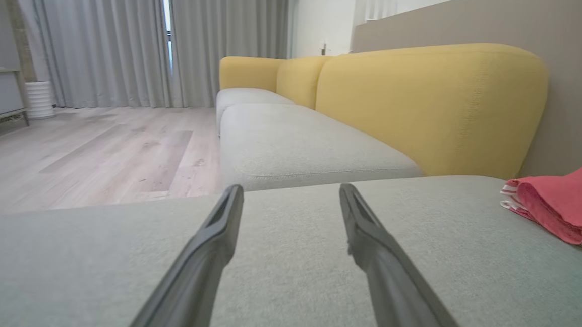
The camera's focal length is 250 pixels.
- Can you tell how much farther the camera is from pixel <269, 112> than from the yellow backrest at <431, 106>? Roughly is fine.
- 41 centimeters
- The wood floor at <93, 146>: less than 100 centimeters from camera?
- no
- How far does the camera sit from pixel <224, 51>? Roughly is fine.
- 327 centimeters
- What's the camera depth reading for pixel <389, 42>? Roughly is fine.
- 137 centimeters
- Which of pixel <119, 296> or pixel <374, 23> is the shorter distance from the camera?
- pixel <119, 296>
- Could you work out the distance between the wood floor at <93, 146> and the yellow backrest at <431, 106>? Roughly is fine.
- 202 centimeters
